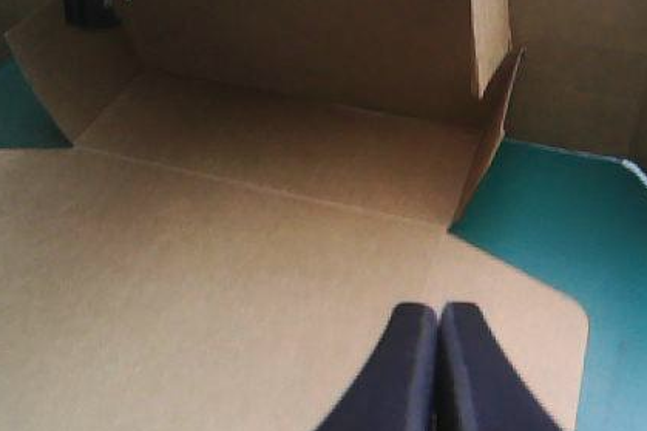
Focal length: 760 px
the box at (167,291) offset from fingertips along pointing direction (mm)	280
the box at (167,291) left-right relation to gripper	left
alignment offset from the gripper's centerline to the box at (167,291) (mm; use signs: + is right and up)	(-151, -155)
